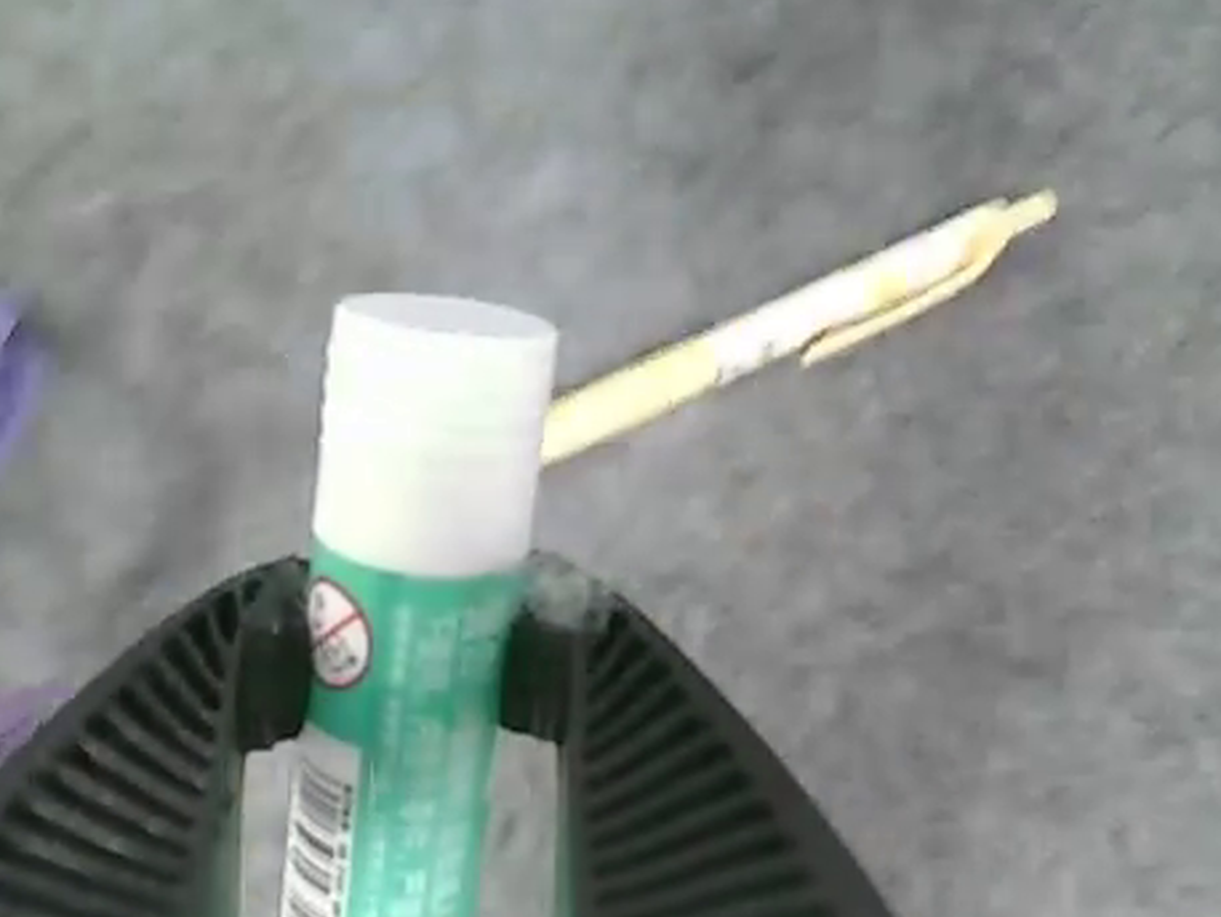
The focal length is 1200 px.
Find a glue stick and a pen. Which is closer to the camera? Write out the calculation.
Glue stick: at (438, 387), depth ≈ 11.4 cm
Pen: at (875, 294), depth ≈ 25.9 cm
Compare the depths: 11.4 < 25.9
Answer: glue stick
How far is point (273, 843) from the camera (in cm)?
27.5
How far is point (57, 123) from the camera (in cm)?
26.3
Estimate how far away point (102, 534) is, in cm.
27.1
